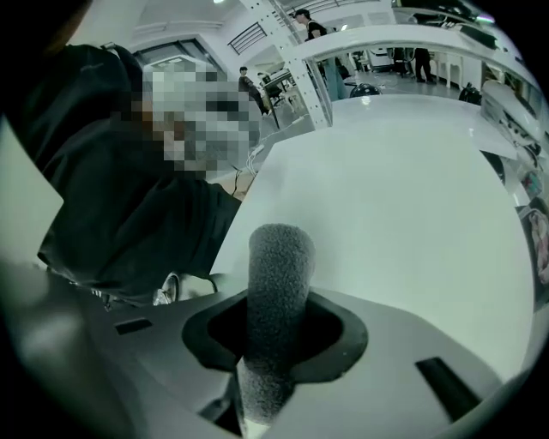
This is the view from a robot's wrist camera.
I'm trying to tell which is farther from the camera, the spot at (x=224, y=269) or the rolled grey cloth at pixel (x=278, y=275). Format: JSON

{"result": "spot at (x=224, y=269)"}

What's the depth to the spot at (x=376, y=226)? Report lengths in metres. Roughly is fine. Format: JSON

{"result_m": 0.16}

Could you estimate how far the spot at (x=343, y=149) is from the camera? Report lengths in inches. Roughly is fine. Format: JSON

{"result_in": 11}

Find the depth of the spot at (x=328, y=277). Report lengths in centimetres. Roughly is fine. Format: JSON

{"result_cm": 16}

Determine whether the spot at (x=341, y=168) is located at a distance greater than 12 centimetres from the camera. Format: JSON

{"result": true}

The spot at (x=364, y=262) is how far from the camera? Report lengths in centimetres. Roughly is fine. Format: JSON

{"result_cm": 15}

